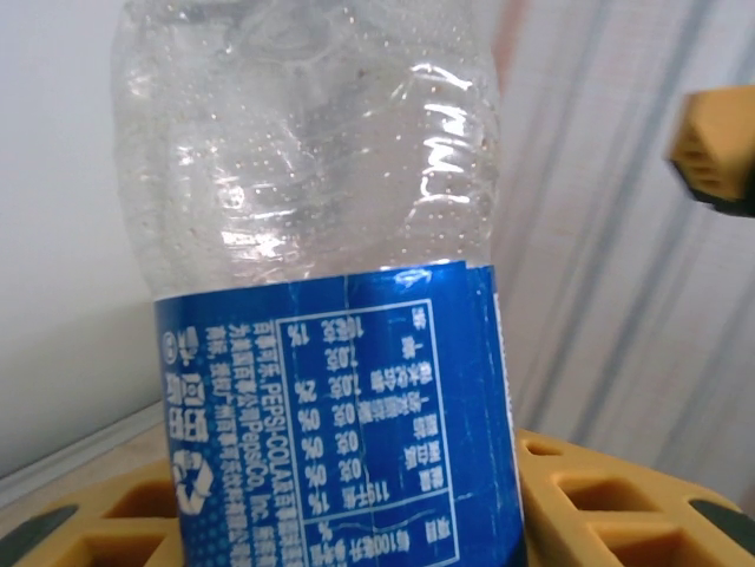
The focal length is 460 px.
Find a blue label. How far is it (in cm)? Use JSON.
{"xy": [339, 422], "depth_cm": 5.0}
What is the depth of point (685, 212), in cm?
59.9
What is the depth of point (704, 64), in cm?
55.9
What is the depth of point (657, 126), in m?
0.59
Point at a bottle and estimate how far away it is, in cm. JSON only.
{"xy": [308, 144], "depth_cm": 6.6}
